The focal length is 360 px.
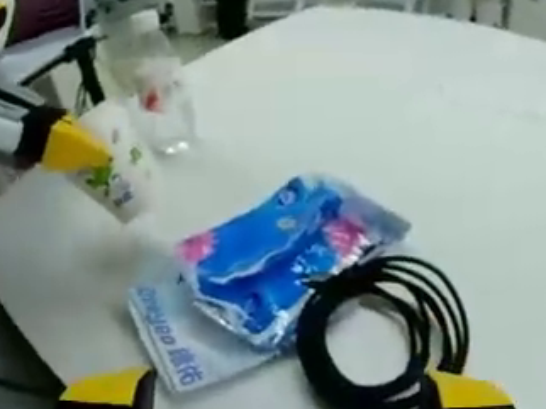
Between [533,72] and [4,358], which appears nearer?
[4,358]

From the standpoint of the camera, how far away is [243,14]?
9.529 feet

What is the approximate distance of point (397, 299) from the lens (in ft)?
0.774

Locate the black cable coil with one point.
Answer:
[385, 338]

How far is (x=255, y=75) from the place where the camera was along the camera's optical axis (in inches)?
24.33

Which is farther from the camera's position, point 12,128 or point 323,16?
point 323,16

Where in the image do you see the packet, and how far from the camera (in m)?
[270,258], 0.246 m

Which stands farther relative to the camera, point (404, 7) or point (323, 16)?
point (404, 7)

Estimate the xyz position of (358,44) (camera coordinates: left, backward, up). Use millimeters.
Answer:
(-185, -709, 345)

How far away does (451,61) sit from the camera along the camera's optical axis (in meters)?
0.601

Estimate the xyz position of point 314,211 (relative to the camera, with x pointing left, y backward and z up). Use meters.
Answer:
(-0.031, -0.269, -0.005)

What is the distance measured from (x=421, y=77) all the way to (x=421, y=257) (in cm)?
39.9

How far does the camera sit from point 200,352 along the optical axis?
8.81 inches

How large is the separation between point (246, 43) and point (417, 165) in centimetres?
59.6

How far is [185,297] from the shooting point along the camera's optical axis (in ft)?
0.853

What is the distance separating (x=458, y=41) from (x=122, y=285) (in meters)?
0.843

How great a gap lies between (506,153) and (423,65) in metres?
0.301

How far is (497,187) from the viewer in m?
0.322

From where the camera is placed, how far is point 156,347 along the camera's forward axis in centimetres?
21.9
